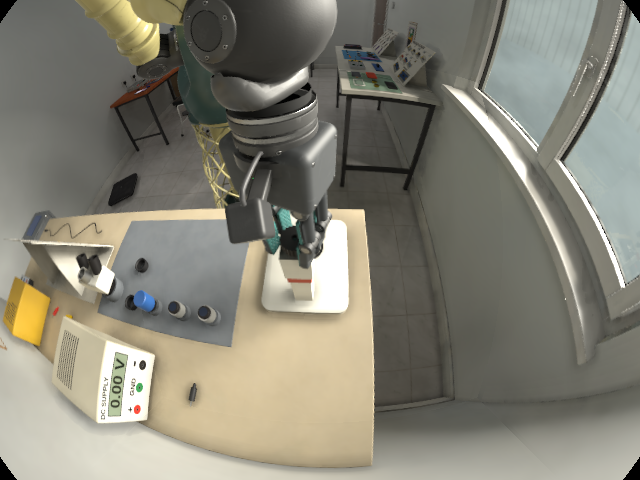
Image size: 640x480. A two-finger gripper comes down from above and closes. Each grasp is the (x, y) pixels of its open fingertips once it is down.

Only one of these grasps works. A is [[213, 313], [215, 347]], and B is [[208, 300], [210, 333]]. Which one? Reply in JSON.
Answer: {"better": "B", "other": "finger_hits_object"}

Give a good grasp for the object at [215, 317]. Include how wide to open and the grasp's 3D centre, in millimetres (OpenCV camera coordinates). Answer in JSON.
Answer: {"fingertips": [[205, 328], [217, 306]], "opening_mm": 52, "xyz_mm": [-216, 154, 414]}

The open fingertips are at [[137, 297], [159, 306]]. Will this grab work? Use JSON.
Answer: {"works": true}

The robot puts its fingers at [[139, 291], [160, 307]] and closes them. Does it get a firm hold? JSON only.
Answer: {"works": true}

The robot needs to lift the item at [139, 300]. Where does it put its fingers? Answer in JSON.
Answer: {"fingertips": [[143, 314], [153, 292]]}

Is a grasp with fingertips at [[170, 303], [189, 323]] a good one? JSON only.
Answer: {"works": true}

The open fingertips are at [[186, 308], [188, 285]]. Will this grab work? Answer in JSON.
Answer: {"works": false, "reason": "finger_hits_object"}

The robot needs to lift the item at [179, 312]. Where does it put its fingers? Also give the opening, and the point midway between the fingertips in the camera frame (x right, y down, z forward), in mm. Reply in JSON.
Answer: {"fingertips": [[176, 322], [186, 301]], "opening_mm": 52, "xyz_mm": [-292, 152, 416]}

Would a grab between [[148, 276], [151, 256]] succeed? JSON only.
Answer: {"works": false, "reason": "slips"}

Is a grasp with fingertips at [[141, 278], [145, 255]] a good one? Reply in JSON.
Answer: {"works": true}

